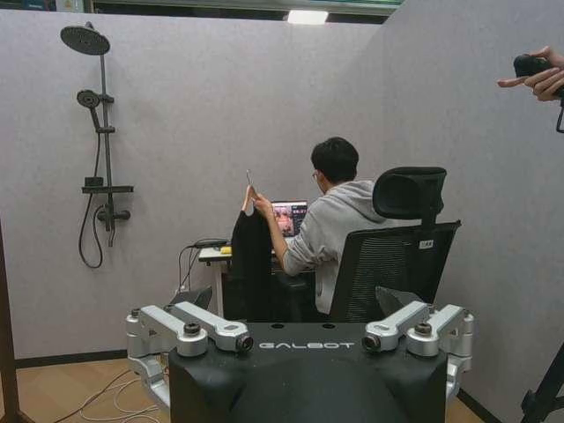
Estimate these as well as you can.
[request] Tell me how far into the scene the spot located at (212, 256) sits, measured from the camera.
[reply] Approximately 1.63 m.
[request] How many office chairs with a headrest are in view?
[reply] One chair
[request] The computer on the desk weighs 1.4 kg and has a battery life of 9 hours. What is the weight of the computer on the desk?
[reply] 1.4 kg
[request] I'm trying to figure out if the grey hoodie located at (330, 225) or the shower fixture located at (107, 159) is closer to the camera. Which?
[reply] The grey hoodie.
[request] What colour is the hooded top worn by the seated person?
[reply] The hooded top is light grey.
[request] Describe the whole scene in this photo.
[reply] A person sits at a desk with a lit screen, facing away from the camera and holding up a dark garment on a hanger. A shower set is mounted on the wall to the left, and a hand holding a black device reaches in from the right. Robot parts are visible in the foreground.
